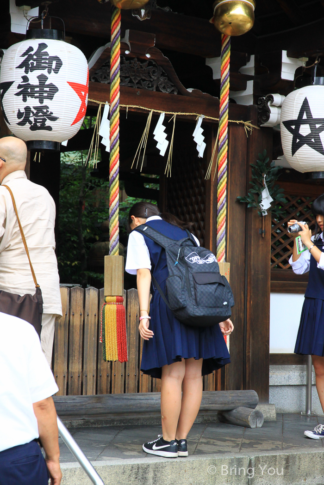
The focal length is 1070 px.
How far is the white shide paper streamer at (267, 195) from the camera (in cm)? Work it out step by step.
Endpoints: (265, 174), (262, 215)
True size ≈ 41.6 cm
Size in the image = √((265 - 262)² + (215 - 174)²) = 41 px
Depth = focal length · true size / size in the image = 1070 · 41.6 / 41 = 1085.7 cm
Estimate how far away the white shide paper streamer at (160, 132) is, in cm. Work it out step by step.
Endpoints: (158, 118), (163, 155)
True size ≈ 32.3 cm
Size in the image = √((163 - 158)² + (155 - 118)²) = 37 px
Depth = focal length · true size / size in the image = 1070 · 32.3 / 37 = 934.1 cm
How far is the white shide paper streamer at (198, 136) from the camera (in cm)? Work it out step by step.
Endpoints: (199, 116), (201, 157)
True size ≈ 38.0 cm
Size in the image = √((201 - 199)² + (157 - 116)²) = 41 px
Depth = focal length · true size / size in the image = 1070 · 38.0 / 41 = 991.7 cm
